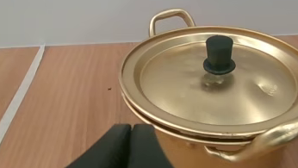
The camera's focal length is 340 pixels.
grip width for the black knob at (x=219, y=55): 0.8 inches
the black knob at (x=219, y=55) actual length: 1.3 inches
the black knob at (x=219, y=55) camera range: 10.8 inches
